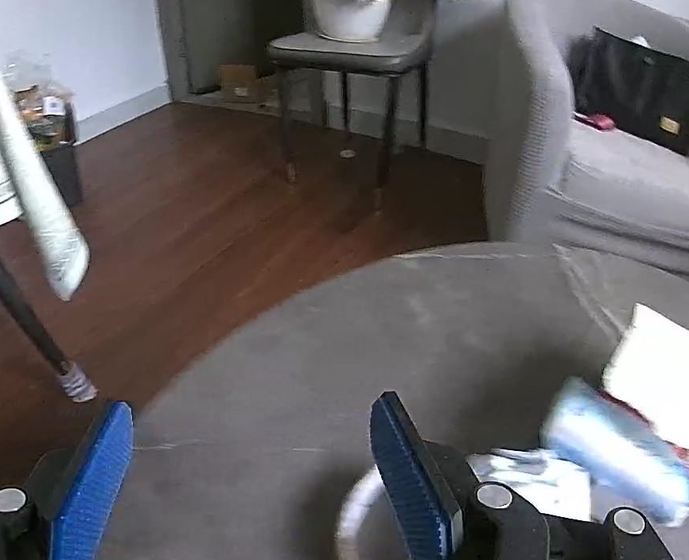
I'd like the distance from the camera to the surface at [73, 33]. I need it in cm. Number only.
158.2
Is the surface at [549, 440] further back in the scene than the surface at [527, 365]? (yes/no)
no
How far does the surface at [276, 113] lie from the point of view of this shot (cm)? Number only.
197.5
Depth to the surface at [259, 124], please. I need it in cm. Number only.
187.4
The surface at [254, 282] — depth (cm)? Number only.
109.5
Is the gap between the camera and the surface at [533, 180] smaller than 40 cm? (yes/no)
no
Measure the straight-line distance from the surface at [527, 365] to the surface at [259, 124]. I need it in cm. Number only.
181.6
